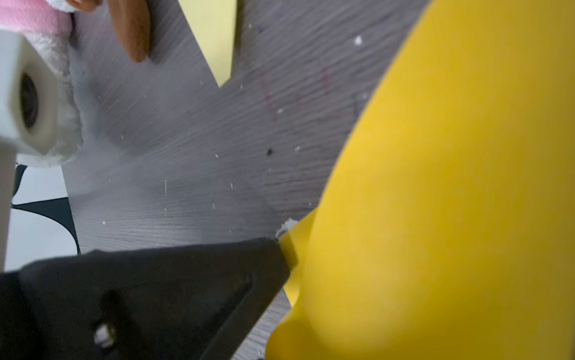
the surface at (290,228) depth (from camera) (centimeters)	12
farther one between the surface at (267,319) and the surface at (162,259)	surface at (267,319)
the surface at (150,97)/the surface at (269,205) closer to camera	surface at (269,205)
the surface at (262,311) vs the surface at (96,266) farther	surface at (262,311)
direct distance the surface at (262,311)–the surface at (267,319) (centimeters)	4
the surface at (162,259)–the surface at (150,97) distance (centimeters)	14
